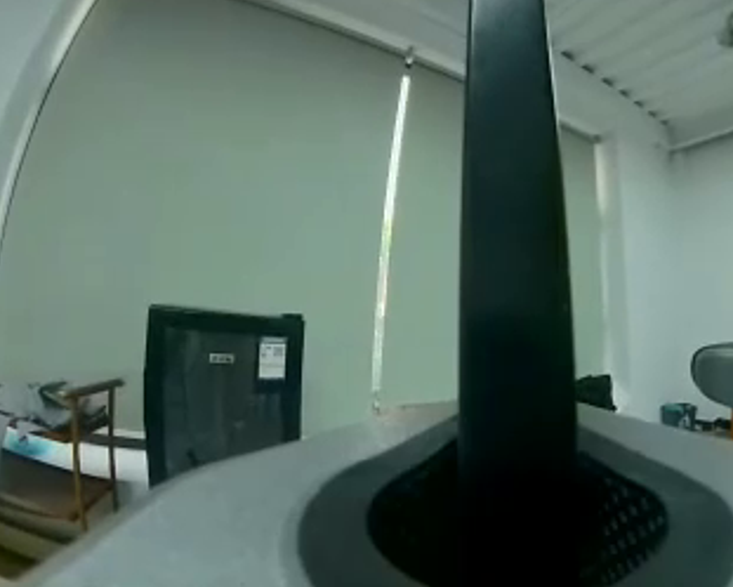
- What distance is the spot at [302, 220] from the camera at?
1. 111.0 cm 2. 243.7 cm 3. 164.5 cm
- 3.
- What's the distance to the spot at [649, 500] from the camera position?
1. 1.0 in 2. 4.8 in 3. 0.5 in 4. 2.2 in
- 4.
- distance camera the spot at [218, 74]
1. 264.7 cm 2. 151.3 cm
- 2.
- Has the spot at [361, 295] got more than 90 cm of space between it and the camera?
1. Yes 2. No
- 1.
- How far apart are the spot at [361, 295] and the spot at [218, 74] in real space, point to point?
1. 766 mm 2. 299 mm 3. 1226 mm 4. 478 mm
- 3.
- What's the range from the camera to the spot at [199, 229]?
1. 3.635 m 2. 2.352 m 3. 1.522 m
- 3.
